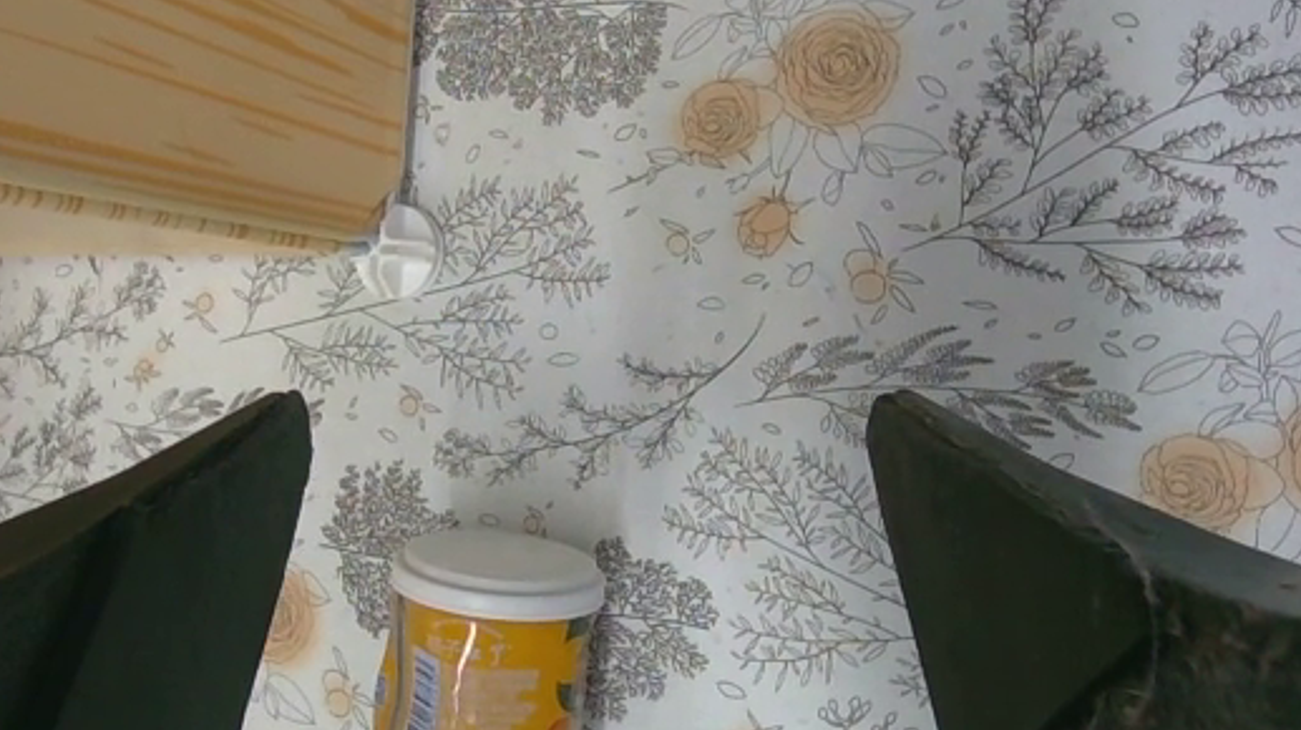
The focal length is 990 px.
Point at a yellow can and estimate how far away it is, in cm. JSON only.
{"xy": [481, 673], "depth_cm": 27.6}
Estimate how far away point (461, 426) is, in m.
0.357
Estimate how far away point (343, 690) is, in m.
0.365
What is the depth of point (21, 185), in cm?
22.4
